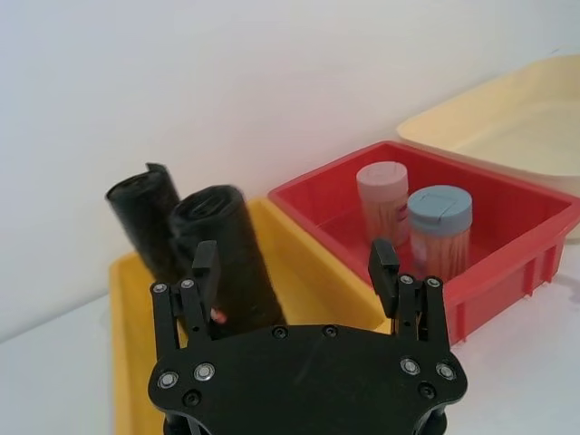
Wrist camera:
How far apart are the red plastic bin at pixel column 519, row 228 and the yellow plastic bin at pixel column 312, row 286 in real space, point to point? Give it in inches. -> Approximately 7.7 inches.
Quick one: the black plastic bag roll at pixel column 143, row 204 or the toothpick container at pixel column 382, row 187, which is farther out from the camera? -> The toothpick container.
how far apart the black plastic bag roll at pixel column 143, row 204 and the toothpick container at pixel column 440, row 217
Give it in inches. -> Approximately 8.7 inches.
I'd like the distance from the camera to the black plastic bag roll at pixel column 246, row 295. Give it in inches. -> Approximately 8.7 inches.
